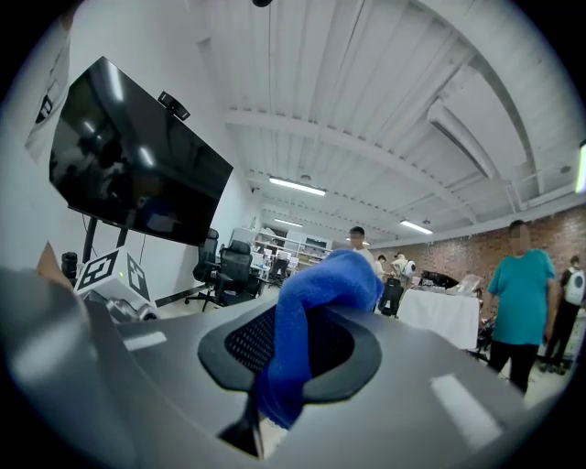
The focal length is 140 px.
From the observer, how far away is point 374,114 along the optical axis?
125.6 centimetres

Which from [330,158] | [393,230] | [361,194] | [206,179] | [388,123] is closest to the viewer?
[206,179]

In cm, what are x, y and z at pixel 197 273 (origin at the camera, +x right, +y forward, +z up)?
(-140.8, 171.5, -62.7)

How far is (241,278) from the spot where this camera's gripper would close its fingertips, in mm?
2012

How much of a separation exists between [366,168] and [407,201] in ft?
5.071

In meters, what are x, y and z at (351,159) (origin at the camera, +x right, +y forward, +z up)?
(1.005, 2.193, 1.248)

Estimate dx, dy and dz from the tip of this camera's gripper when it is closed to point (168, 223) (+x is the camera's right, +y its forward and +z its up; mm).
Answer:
(-784, 587, 98)

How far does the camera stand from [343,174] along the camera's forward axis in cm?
262.6

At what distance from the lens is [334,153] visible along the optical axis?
2164 millimetres

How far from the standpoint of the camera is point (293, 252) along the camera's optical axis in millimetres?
4580

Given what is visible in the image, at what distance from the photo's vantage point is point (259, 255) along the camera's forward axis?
288.3 cm

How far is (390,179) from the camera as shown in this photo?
2289mm

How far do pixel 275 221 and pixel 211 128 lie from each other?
3.478 metres

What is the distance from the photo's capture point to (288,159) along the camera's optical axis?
2.618 m

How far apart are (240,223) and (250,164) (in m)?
1.612

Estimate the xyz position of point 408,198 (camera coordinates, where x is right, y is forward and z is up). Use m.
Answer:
(2.630, 2.600, 0.735)

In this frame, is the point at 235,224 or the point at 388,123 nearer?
the point at 388,123

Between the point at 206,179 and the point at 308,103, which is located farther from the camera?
the point at 308,103

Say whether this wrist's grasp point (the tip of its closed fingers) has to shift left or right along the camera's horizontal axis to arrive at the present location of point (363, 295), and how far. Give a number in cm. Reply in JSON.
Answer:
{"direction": "right", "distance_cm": 5.3}

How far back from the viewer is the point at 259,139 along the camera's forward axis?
7.244 feet

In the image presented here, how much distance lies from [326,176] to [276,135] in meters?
1.356

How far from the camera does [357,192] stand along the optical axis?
310.4 cm

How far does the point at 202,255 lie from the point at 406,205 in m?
4.456

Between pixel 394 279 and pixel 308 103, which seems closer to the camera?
pixel 308 103

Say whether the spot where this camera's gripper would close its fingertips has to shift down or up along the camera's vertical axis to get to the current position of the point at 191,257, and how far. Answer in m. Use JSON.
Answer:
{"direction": "down", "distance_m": 0.376}

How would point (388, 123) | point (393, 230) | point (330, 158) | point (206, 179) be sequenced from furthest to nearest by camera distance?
point (393, 230)
point (330, 158)
point (388, 123)
point (206, 179)

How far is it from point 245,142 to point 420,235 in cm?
580.3
